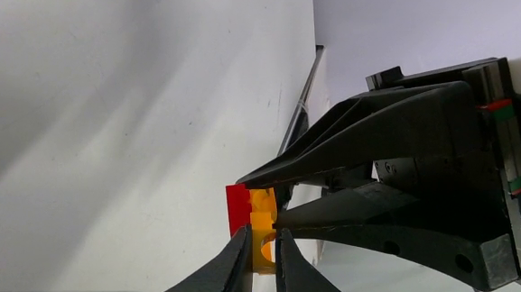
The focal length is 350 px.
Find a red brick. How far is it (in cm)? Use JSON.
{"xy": [237, 208], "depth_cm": 16.1}
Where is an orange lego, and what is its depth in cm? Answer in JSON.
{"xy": [264, 248], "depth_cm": 15.2}
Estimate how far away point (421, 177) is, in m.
0.157
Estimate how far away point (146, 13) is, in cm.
21.5
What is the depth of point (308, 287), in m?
0.084
